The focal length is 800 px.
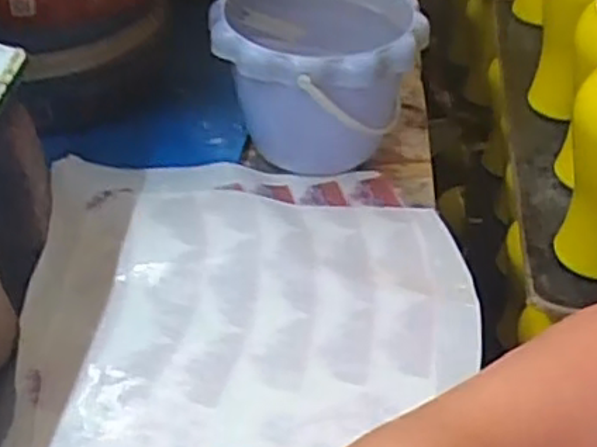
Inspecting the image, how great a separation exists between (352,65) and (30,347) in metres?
0.277

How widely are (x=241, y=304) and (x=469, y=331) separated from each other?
15.0 cm

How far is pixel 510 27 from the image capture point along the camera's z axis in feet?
3.411

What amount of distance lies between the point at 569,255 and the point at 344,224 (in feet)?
0.667

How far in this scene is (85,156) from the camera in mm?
626

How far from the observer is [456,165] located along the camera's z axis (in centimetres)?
122.0

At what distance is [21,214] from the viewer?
1.615 feet

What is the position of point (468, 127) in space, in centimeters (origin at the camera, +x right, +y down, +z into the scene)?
(28.5, -15.7, 136.4)

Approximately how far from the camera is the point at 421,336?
503 millimetres

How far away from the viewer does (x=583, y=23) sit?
0.682m

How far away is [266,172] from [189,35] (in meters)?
0.159

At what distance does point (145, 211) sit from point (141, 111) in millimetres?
132

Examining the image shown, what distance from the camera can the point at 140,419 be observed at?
45.5 cm

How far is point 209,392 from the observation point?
0.470 m

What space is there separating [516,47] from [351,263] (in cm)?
57.2

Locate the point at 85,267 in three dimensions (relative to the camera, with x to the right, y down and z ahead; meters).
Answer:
(-0.146, 0.032, 0.551)

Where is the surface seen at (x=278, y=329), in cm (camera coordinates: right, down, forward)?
(-1.3, 7.0, 51.0)

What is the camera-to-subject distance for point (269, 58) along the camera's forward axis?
0.561 metres
